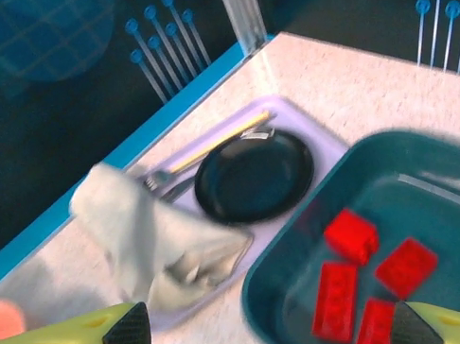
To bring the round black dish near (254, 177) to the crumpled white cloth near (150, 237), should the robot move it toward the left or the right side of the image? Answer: Left
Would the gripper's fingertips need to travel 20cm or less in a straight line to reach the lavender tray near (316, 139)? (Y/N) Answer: N
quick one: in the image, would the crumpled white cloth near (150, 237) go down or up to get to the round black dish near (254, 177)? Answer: Up
